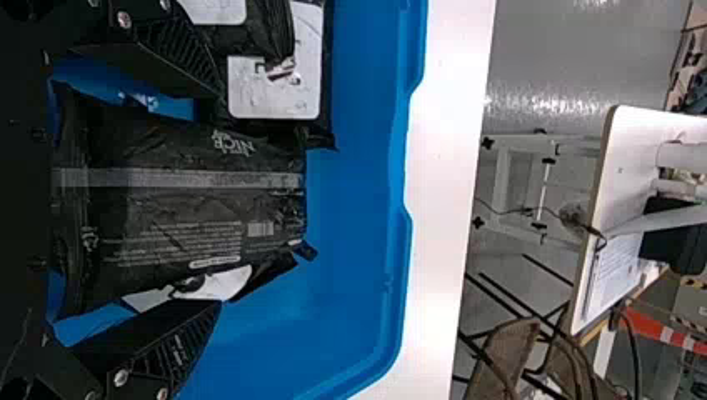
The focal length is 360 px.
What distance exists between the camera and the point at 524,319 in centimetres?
141.1

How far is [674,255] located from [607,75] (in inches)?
76.56

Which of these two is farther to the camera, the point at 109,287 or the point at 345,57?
the point at 345,57

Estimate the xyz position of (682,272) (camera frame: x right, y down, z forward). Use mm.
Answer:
(978, 220, 1064)

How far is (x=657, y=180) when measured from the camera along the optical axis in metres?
1.116

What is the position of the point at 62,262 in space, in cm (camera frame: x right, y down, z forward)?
(-11.4, 2.5, 14.0)

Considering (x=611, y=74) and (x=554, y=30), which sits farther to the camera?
(x=611, y=74)

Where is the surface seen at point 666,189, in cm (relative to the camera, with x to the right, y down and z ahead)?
(96.1, -2.9, 110.0)

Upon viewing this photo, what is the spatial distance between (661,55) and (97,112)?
415.3 centimetres

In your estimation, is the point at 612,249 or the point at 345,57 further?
the point at 612,249

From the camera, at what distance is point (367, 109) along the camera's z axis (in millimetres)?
234

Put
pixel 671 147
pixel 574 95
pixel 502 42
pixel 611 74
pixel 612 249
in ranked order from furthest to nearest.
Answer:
pixel 611 74 → pixel 574 95 → pixel 502 42 → pixel 671 147 → pixel 612 249

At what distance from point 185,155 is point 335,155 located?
116 mm

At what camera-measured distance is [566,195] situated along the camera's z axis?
2486 millimetres

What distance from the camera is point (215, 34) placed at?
0.179 metres

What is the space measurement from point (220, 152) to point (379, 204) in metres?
0.109

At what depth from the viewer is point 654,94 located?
3181 mm

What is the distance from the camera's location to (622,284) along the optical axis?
1121 mm

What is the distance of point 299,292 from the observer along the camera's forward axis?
0.288 metres

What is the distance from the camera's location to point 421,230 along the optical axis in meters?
0.373

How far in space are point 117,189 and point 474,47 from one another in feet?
1.119

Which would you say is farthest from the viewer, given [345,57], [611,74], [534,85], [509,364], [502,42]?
[611,74]

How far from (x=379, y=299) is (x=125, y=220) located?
16.7cm
